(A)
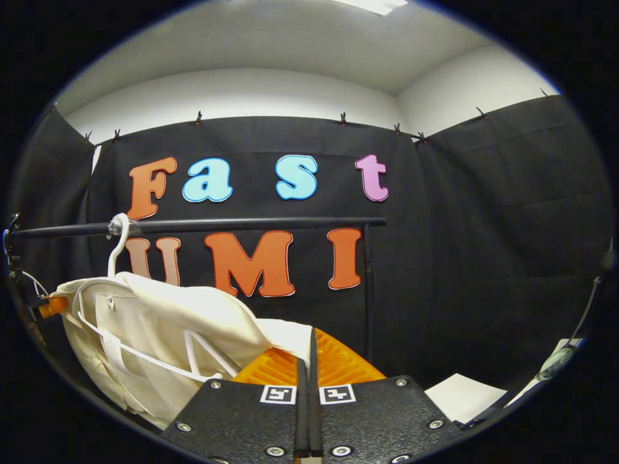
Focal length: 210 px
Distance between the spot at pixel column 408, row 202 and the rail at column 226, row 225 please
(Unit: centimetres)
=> 106.7
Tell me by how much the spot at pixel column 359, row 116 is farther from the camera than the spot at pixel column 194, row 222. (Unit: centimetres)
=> 99.1
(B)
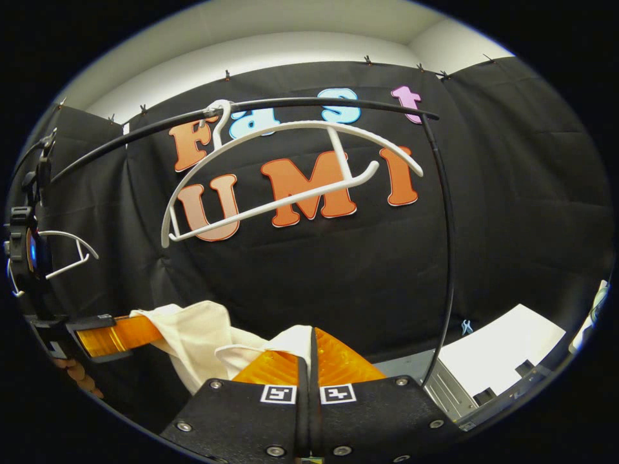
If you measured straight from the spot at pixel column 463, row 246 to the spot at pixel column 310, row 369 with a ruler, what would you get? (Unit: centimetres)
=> 120.8
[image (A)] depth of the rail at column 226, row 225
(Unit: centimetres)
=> 27.5
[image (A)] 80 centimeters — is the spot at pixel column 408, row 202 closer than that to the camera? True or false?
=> False.
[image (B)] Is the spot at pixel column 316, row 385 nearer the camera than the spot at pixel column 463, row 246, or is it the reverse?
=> spot at pixel column 316, row 385
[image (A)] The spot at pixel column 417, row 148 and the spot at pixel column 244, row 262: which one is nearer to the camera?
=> spot at pixel column 244, row 262
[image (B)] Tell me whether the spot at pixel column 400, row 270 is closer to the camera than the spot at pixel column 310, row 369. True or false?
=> False.
